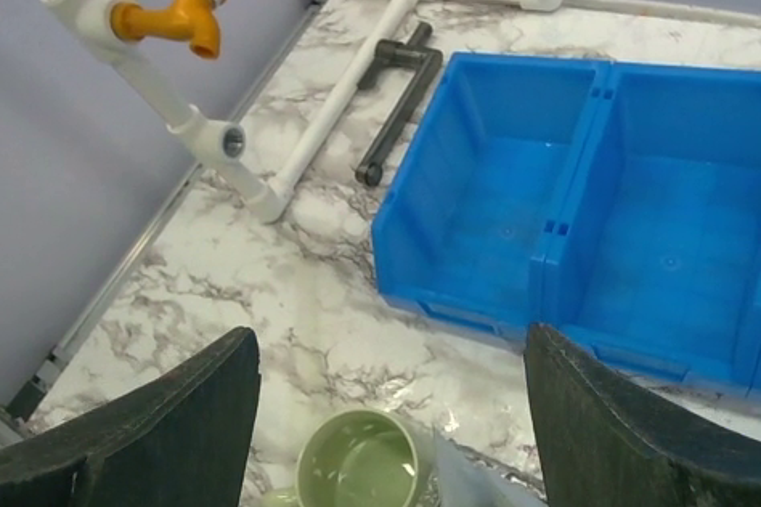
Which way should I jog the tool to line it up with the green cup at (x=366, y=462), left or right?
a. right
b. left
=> b
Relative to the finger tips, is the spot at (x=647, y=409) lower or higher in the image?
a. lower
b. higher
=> a
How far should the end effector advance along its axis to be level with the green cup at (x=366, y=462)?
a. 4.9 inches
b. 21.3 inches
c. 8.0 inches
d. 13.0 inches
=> a
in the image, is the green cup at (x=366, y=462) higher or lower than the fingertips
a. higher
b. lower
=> b
